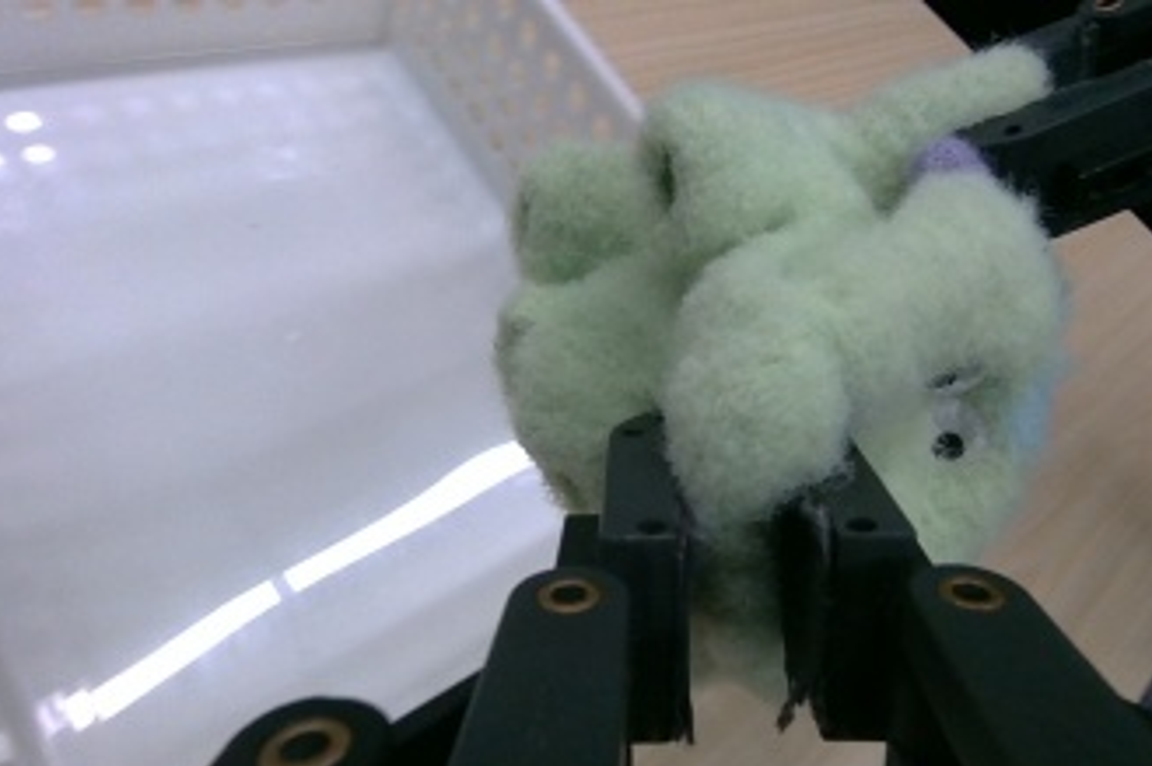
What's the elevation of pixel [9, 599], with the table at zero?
0.0 cm.

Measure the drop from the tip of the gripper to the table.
13.7 cm.

